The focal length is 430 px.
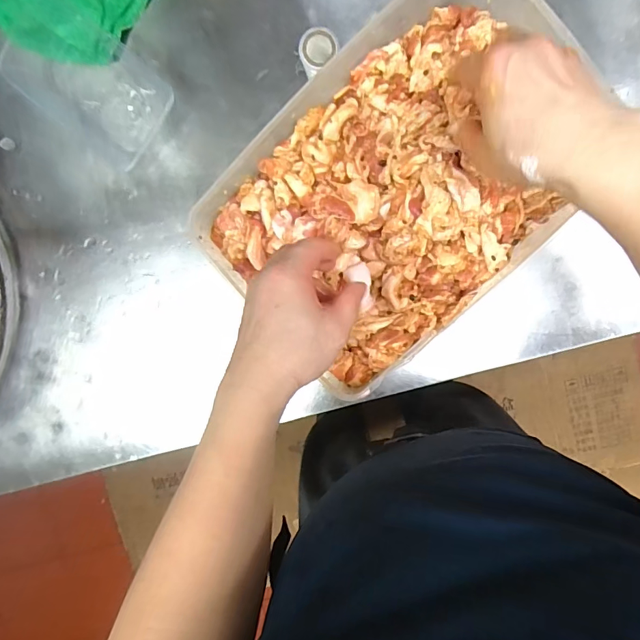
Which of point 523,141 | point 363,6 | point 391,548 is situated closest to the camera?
point 391,548

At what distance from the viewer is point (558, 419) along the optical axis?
1.185 metres

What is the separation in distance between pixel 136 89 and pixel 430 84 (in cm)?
32.6

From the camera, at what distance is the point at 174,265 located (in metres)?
0.541

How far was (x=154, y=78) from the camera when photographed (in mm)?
525

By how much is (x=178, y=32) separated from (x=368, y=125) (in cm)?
24.8

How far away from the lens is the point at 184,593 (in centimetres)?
26.6

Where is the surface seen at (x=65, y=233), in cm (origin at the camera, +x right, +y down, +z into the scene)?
(-29.5, -9.7, 55.9)

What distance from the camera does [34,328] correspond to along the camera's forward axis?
0.570m

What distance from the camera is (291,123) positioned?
423 mm

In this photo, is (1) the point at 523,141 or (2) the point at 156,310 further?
(2) the point at 156,310

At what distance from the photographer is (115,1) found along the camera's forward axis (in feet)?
1.672

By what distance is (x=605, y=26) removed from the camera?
0.443m

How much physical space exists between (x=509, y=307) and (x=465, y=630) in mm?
383

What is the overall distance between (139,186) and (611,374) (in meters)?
1.298

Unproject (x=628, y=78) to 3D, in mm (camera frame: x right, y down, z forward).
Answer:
(325, -252, 438)

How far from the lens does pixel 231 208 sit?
435 millimetres

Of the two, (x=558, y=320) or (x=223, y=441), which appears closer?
(x=223, y=441)

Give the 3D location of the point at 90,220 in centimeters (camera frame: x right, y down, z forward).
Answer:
(-26.1, -11.1, 54.8)

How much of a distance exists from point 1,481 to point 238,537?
47.4cm

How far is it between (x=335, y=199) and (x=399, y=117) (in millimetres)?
106

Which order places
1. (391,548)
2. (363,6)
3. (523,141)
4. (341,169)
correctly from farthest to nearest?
(363,6)
(341,169)
(523,141)
(391,548)

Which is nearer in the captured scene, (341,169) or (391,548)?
(391,548)
